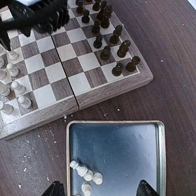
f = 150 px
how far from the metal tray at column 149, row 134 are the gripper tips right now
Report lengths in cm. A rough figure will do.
Approx. 19 cm
